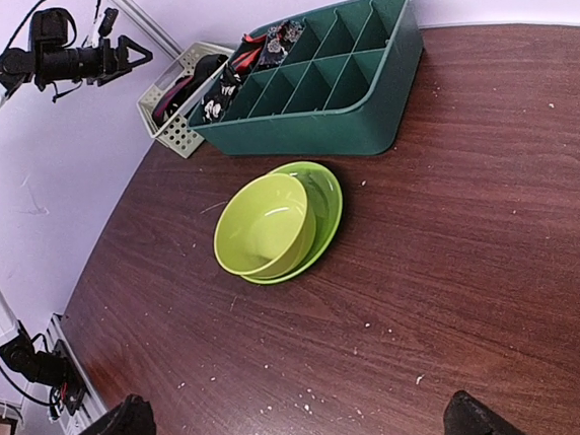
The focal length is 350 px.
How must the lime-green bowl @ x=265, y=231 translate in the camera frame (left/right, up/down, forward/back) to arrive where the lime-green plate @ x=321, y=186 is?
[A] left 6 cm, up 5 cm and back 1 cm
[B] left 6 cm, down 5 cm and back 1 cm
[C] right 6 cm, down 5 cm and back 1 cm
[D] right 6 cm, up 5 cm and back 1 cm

[D]

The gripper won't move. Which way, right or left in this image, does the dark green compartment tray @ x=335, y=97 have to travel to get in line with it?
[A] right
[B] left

[B]

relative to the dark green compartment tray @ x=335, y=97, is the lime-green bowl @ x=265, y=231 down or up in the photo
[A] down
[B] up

[A]

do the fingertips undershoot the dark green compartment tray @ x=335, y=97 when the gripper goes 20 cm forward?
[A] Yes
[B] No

[A]

